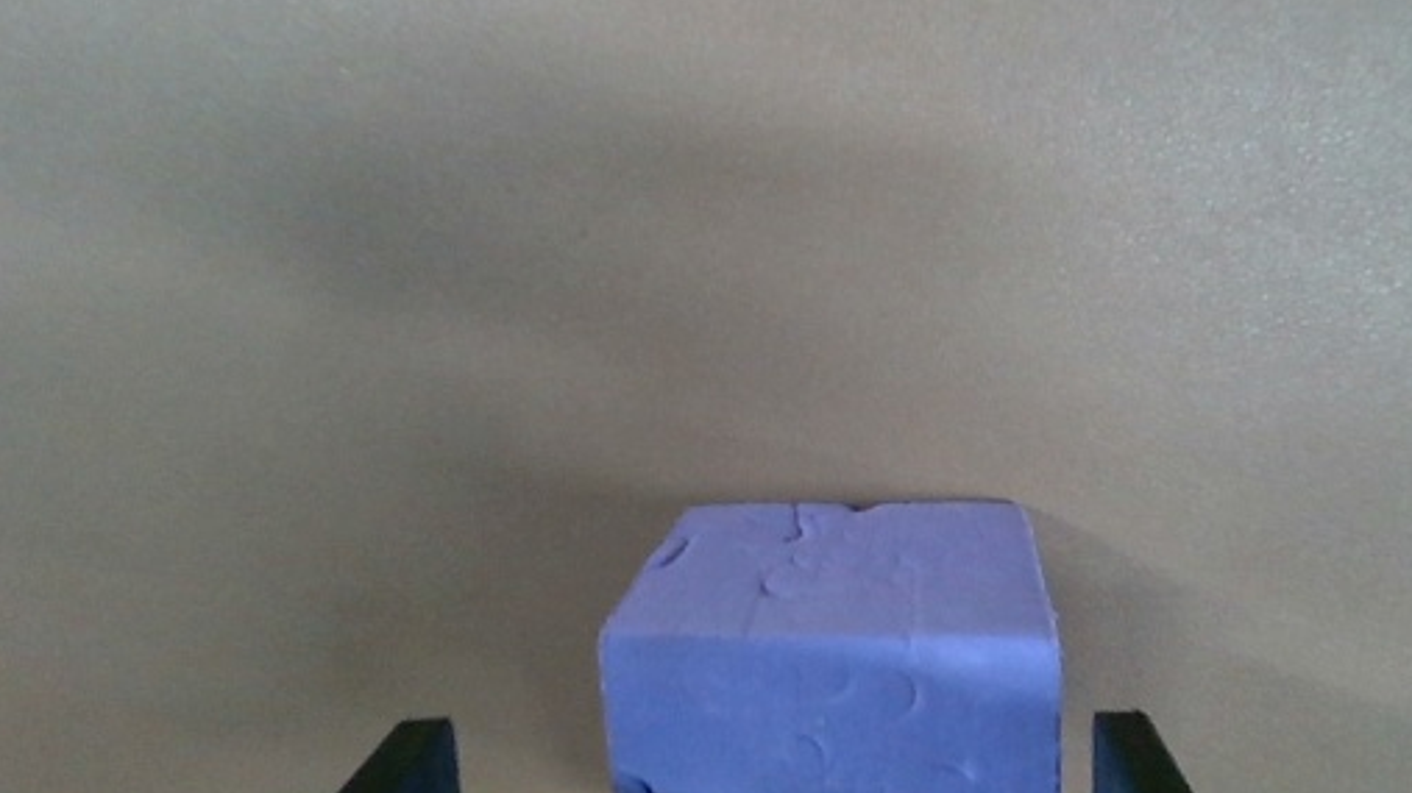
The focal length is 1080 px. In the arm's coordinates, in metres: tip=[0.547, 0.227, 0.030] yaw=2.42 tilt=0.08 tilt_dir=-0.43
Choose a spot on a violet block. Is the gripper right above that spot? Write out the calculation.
Violet block: pixel (834, 674)
Going straight down, the gripper lands at: (779, 730)
Offset right in the picture ~ 0.011 m
Offset up in the picture ~ 0.022 m
Picture right, in the arm's axes = (cos(yaw), sin(yaw)) = (cos(2.42), sin(2.42)) = (-0.751, 0.661)
Picture up, in the arm's axes = (-sin(yaw), cos(yaw)) = (-0.661, -0.751)
Move = offset right * picture right + offset up * picture up = 0.011 * (-0.751, 0.661) + 0.022 * (-0.661, -0.751) = (-0.023, -0.009) m
Target = tip + move = (0.547, 0.227) + (-0.023, -0.009) = (0.524, 0.218) m
Length of the move = sqrt((-0.023)**2 + (-0.009)**2) = 0.025 m
Lined up (within 0.02 m)? 0.025 >= 0.02, so no
